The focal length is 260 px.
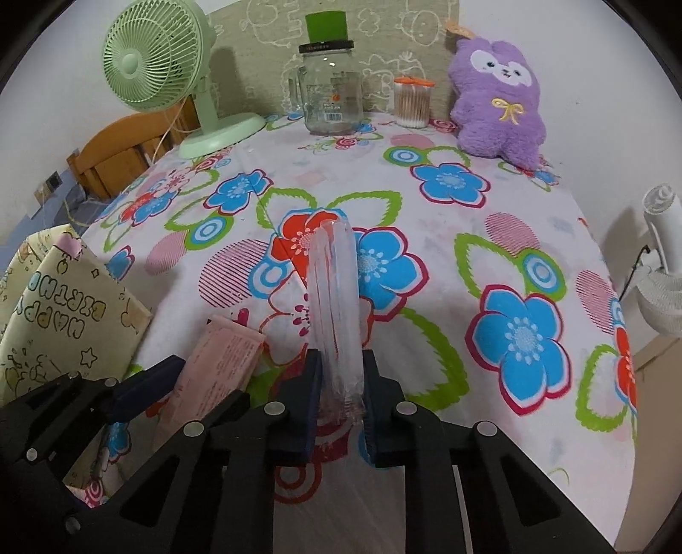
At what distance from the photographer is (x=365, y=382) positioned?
97mm

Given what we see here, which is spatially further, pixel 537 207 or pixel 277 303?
pixel 537 207

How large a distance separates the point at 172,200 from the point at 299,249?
0.213 metres

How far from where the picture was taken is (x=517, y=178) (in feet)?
0.770

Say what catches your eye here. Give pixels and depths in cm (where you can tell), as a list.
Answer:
- clear plastic pack (335, 307)
- purple plush toy (497, 102): 21.2 cm

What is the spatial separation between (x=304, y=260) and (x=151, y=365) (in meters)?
0.130

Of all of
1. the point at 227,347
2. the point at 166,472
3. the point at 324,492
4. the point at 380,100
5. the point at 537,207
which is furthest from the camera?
the point at 380,100

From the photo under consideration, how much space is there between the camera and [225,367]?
0.409 feet

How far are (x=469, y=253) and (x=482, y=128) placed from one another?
0.199 metres

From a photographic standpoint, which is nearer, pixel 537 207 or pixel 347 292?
pixel 347 292

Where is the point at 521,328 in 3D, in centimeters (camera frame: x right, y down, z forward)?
(11.2, 2.3, 13.2)

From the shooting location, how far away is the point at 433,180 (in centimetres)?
22.9

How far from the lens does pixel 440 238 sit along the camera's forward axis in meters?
0.181

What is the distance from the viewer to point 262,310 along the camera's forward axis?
0.157 m

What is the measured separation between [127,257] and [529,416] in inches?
14.16

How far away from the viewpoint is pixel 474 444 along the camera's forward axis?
61 millimetres

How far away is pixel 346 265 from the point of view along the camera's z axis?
129 millimetres

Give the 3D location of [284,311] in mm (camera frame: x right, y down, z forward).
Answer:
(-33, 12, 156)
